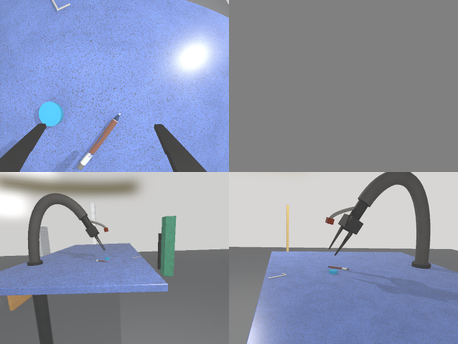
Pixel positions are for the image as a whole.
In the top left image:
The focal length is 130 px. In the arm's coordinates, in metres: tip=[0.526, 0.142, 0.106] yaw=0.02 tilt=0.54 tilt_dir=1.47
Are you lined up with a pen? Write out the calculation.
Pen: pixel (98, 142)
Spot straight below the gripper: (99, 120)
Offset right in the picture ≈ -0.001 m
Offset up in the picture ≈ -0.029 m
Picture right, in the arm's axes = (cos(yaw), sin(yaw)) = (cos(0.02), sin(0.02)) = (1.000, 0.020)
Picture up, in the arm's axes = (-sin(yaw), cos(yaw)) = (-0.020, 1.000)
Move = offset right × picture right + offset up × picture up = -0.001 × (1.000, 0.020) + (-0.029) × (-0.020, 1.000) = (0.000, -0.029) m
New position = tip + move = (0.526, 0.142) + (0.000, -0.029) = (0.526, 0.113) m
Distance to move = √(0.000² + (-0.029)²) = 0.029 m
Lined up (within 0.02 m)? 0.029 ≥ 0.02, so no
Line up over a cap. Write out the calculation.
Cap: pixel (51, 113)
Spot straight below the gripper: (99, 120)
Offset right in the picture ≈ -0.064 m
Offset up in the picture ≈ 0.008 m
Picture right, in the arm's axes = (cos(yaw), sin(yaw)) = (cos(0.02), sin(0.02)) = (1.000, 0.020)
Picture up, in the arm's axes = (-sin(yaw), cos(yaw)) = (-0.020, 1.000)
Move = offset right × picture right + offset up × picture up = -0.064 × (1.000, 0.020) + 0.008 × (-0.020, 1.000) = (-0.064, 0.007) m
New position = tip + move = (0.526, 0.142) + (-0.064, 0.007) = (0.462, 0.149) m
Distance to move = √((-0.064)² + 0.007²) = 0.064 m
Already lined up (within 0.02 m)? 0.064 ≥ 0.02, so no
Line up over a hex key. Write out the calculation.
Hex key: pixel (55, 4)
Spot straight below the gripper: (99, 120)
Offset right in the picture ≈ -0.084 m
Offset up in the picture ≈ 0.202 m
Picture right, in the arm's axes = (cos(yaw), sin(yaw)) = (cos(0.02), sin(0.02)) = (1.000, 0.020)
Picture up, in the arm's axes = (-sin(yaw), cos(yaw)) = (-0.020, 1.000)
Move = offset right × picture right + offset up × picture up = -0.084 × (1.000, 0.020) + 0.202 × (-0.020, 1.000) = (-0.088, 0.200) m
New position = tip + move = (0.526, 0.142) + (-0.088, 0.200) = (0.438, 0.342) m
Distance to move = √((-0.088)² + 0.200²) = 0.219 m
Already lined up (within 0.02 m)? 0.219 ≥ 0.02, so no
